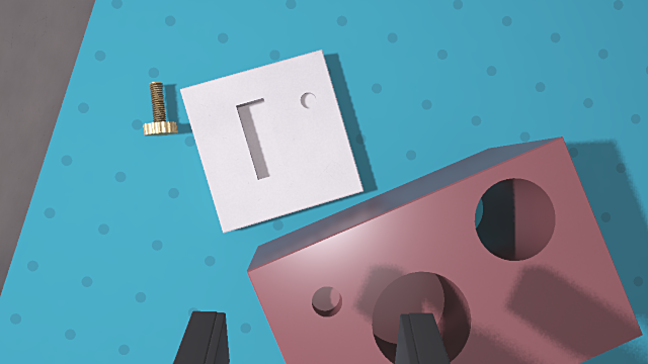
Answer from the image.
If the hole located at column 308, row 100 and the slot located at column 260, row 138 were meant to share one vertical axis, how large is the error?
2.7 cm.
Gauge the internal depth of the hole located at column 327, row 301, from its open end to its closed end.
0.9 cm.
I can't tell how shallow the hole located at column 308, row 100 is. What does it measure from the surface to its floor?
0.3 cm.
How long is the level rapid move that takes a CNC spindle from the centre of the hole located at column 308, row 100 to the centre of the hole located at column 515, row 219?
8.5 cm.
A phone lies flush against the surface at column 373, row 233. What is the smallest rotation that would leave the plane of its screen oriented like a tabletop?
0 degrees.
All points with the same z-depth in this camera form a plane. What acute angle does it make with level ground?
4 degrees.
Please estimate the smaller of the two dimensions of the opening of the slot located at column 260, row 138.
1.3 cm.
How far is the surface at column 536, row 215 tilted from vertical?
0 degrees.
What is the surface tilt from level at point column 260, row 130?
0 degrees.
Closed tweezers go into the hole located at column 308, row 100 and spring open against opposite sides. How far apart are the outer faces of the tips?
0.7 cm.
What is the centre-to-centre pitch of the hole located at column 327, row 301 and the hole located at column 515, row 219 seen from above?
7.1 cm.
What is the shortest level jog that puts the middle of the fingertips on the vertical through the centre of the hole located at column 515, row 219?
7.6 cm.
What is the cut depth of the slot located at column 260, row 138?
0.8 cm.
